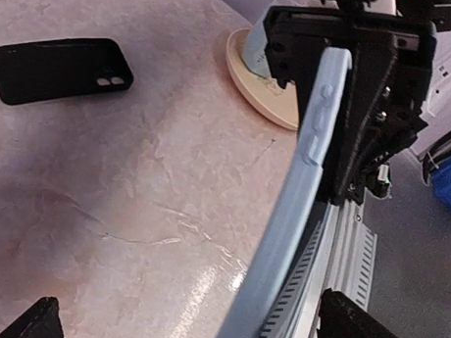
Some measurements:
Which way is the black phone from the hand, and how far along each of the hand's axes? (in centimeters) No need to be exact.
15 cm to the left, then 1 cm up, then 27 cm forward
